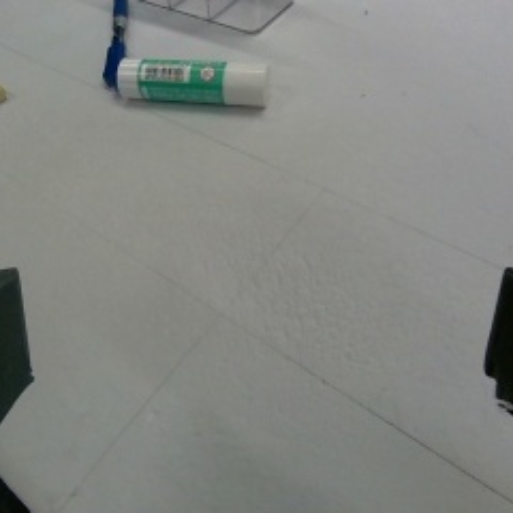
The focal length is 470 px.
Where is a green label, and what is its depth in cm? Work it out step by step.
Pixel: (191, 84)
Opposite edges: (139, 79), (222, 83)
Span in the image = √((222 - 139)² + (83 - 79)²) = 83 px
Real span ≈ 5.4 cm
Distance = focal length × real span / span in the image = 470 × 5.4 / 83 = 30.6 cm
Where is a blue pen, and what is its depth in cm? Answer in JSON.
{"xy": [114, 41], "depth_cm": 34.4}
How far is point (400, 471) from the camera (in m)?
0.172
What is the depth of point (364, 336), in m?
0.203
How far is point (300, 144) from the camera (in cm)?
27.4
